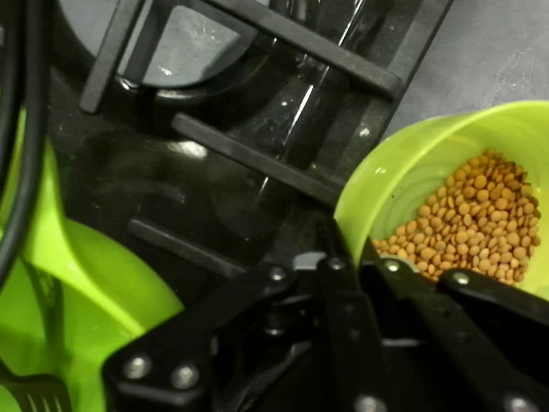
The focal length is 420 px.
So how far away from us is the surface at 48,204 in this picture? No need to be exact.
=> 5 inches
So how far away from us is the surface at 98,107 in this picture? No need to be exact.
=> 8 inches
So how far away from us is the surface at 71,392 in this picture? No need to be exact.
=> 9 inches
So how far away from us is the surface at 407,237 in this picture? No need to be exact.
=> 8 inches
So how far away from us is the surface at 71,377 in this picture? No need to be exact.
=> 9 inches
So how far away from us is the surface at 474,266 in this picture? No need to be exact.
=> 8 inches
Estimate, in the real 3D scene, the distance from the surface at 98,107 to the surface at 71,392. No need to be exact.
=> 6 inches
